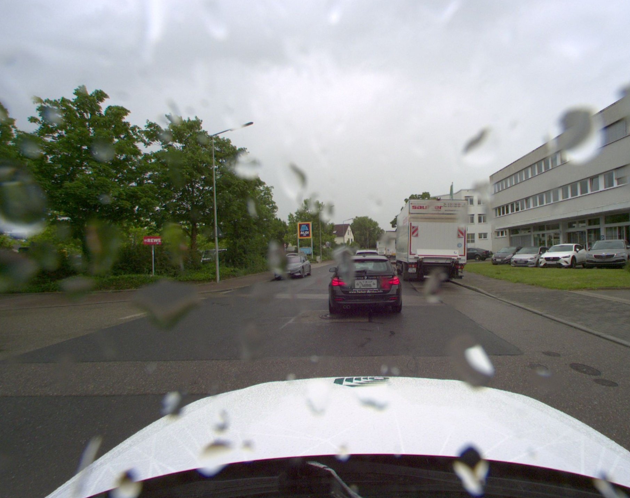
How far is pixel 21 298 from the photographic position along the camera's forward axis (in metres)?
15.5

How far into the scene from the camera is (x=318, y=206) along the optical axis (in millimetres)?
63380

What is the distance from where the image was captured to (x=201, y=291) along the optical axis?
52.9 feet

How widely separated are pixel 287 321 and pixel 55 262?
665 inches

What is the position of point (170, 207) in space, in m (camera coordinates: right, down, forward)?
(-9.61, -2.78, 24.42)

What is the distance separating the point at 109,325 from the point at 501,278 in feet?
49.9

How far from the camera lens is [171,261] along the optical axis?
1885 centimetres

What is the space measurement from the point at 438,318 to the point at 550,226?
3780 cm

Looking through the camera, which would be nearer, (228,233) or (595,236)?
(228,233)

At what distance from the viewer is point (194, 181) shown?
20.9 metres

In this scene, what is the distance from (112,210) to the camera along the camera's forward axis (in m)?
19.0

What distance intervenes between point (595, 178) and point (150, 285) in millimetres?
35286

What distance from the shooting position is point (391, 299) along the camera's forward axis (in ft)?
24.1

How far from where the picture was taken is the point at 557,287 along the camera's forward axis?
1064 cm

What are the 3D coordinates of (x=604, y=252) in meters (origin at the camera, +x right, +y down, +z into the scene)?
(14.61, 0.17, 15.33)

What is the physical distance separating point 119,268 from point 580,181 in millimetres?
37266

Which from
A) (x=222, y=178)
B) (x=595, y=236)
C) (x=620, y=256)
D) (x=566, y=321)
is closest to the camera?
(x=566, y=321)

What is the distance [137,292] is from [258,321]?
10873 mm

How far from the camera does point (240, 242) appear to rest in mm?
25572

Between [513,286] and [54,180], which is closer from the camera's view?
[513,286]

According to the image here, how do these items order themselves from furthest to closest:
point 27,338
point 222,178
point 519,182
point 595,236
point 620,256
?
point 519,182
point 595,236
point 222,178
point 620,256
point 27,338

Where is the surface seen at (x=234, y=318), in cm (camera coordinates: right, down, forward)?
(-182, 161, 816)

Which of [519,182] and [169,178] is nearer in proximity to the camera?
[169,178]
